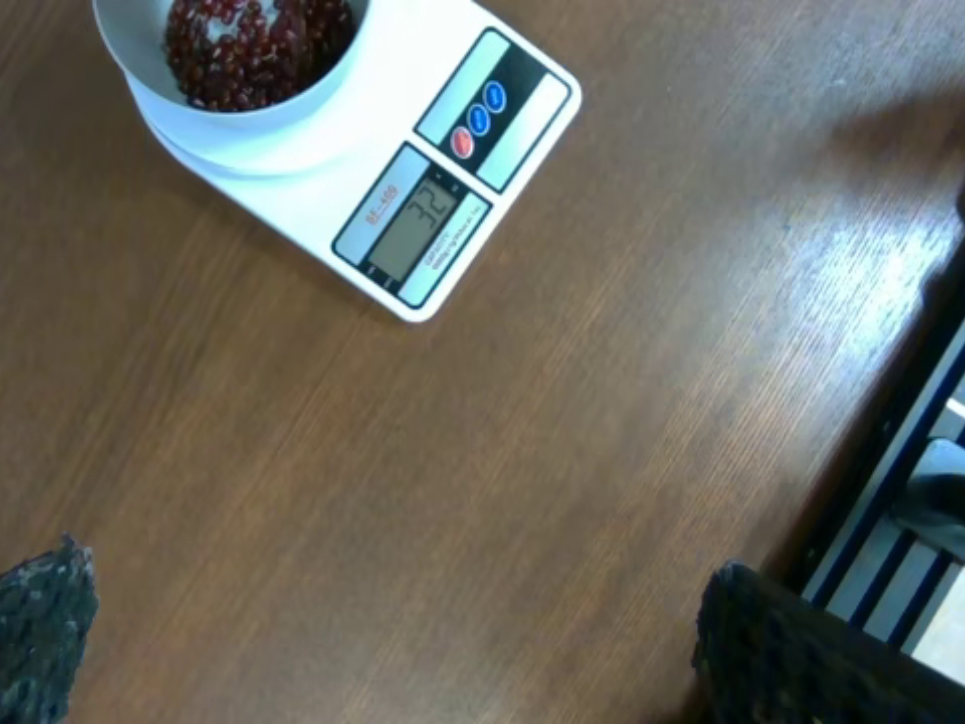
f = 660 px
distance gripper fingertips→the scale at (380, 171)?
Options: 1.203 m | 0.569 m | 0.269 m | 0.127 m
0.269 m

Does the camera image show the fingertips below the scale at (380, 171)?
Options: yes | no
yes

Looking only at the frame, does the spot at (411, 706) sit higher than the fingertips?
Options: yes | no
no

